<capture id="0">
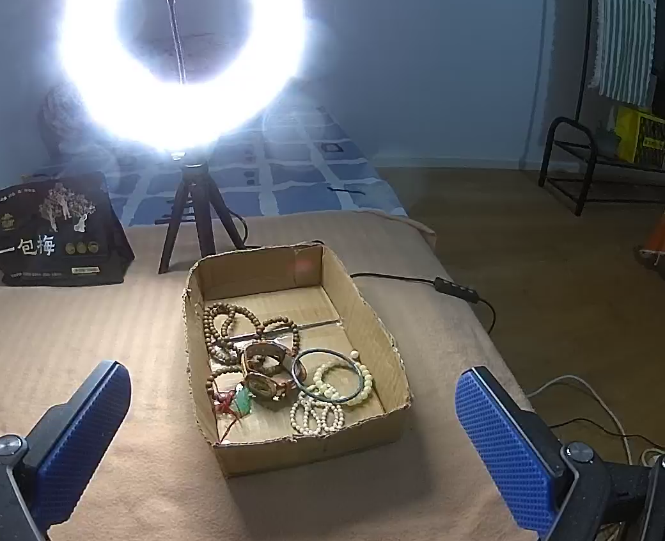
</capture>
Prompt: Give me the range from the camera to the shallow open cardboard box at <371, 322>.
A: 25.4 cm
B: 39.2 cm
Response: B

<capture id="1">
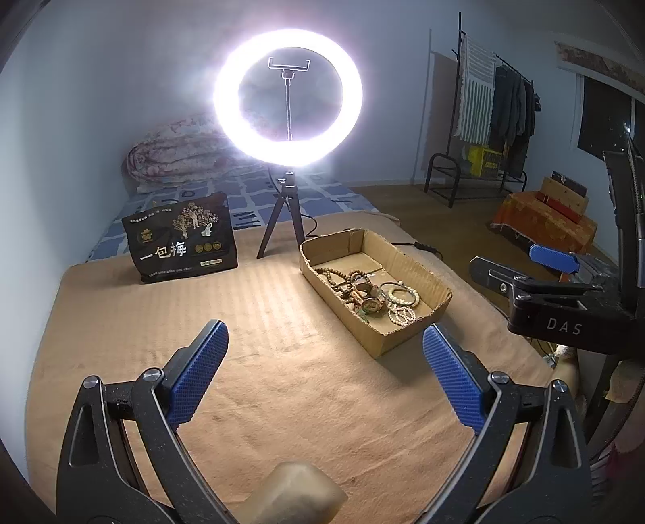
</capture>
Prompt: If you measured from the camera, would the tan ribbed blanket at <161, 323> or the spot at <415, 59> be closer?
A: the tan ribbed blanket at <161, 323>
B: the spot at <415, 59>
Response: A

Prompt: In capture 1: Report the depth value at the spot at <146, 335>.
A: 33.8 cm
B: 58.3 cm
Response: A

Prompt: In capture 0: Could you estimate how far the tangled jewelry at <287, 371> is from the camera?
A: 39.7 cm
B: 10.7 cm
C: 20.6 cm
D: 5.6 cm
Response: A

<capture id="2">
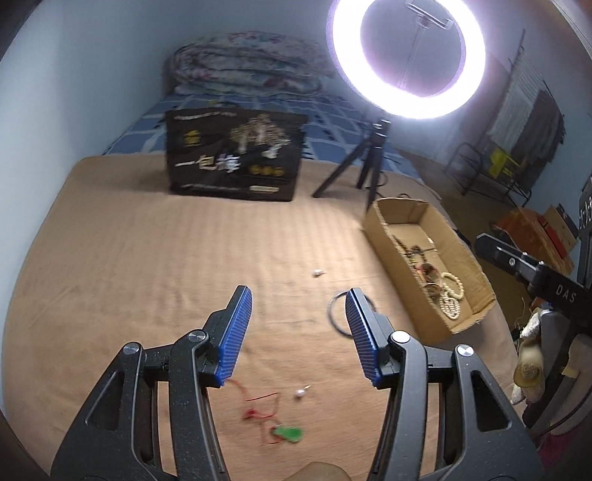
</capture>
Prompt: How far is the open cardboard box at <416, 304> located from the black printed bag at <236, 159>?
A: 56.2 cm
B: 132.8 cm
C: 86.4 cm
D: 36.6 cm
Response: D

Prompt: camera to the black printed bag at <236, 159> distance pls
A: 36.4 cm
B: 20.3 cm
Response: A

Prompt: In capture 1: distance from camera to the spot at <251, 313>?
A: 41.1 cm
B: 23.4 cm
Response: A

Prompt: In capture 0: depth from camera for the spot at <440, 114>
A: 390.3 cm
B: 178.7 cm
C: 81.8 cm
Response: B

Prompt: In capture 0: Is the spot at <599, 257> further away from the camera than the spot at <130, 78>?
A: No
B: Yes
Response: B

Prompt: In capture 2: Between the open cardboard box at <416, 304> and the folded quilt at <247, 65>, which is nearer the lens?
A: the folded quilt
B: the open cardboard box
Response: B

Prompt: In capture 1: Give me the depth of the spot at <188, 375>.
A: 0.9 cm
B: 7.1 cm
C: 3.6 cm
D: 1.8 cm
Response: B

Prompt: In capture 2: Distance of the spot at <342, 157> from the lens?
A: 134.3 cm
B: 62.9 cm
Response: B

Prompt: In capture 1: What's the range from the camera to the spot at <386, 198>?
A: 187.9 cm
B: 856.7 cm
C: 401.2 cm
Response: A

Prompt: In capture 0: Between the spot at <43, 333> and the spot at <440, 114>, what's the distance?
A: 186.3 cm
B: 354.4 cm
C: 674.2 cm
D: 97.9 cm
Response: A

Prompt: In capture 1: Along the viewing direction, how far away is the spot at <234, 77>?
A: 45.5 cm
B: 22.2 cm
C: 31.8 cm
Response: C

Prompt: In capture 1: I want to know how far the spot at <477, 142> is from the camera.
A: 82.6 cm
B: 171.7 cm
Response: B

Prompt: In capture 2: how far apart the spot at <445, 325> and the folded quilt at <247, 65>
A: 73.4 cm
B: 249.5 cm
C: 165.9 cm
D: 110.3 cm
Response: D

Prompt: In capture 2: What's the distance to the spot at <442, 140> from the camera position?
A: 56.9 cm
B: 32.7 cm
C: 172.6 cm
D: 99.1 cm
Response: C

